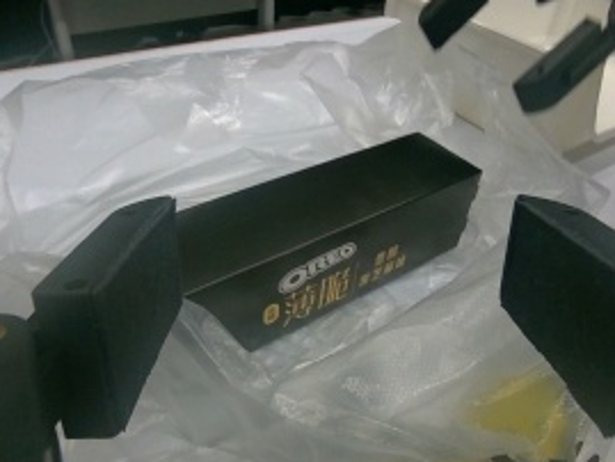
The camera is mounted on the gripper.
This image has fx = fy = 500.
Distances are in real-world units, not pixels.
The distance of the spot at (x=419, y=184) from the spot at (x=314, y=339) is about 9.1 cm.
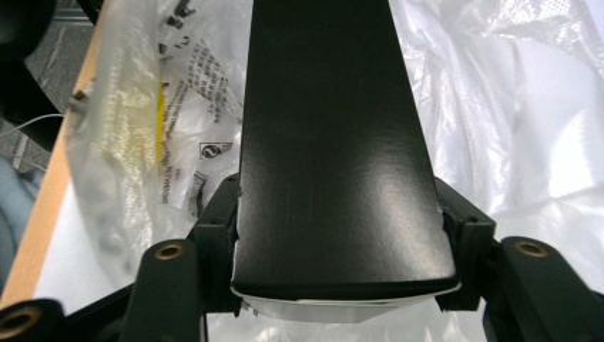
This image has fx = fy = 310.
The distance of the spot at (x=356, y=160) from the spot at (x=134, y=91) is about 12.7 cm.
